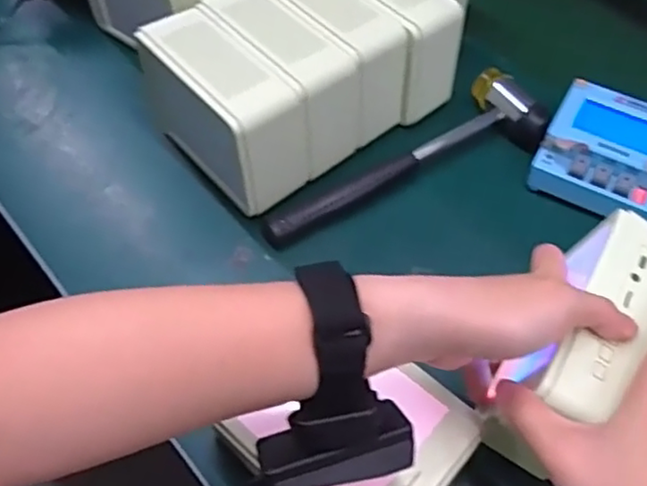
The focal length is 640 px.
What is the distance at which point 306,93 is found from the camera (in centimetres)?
45.9

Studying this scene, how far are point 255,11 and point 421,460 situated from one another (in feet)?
1.156

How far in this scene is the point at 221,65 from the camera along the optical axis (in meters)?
0.466

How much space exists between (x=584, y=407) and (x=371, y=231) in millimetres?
255

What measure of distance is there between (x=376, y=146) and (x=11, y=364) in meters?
0.364

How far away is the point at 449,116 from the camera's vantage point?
568mm

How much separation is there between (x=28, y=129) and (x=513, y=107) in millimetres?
430

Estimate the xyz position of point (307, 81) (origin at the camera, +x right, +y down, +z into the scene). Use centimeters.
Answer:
(-1.1, -11.5, 45.9)

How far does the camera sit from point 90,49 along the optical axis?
0.677 m

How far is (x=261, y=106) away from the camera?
0.447 meters

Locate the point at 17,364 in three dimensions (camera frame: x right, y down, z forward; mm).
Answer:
(-117, 47, 258)

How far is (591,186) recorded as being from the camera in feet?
1.585

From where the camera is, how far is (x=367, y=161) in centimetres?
54.4

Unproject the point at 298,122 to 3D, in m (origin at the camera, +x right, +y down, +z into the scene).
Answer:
(-0.017, -0.088, 0.473)

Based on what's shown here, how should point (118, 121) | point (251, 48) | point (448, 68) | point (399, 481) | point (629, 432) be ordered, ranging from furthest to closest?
point (118, 121)
point (448, 68)
point (251, 48)
point (399, 481)
point (629, 432)

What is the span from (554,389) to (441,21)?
0.314 meters

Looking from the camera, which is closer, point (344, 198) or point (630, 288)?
point (630, 288)

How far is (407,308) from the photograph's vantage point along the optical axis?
0.289m

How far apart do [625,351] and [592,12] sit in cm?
52.6

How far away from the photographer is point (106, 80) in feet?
2.104

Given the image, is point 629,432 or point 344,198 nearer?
point 629,432

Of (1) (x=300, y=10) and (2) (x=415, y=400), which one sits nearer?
(2) (x=415, y=400)

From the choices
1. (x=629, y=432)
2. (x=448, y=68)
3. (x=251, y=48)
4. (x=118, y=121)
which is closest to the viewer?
(x=629, y=432)
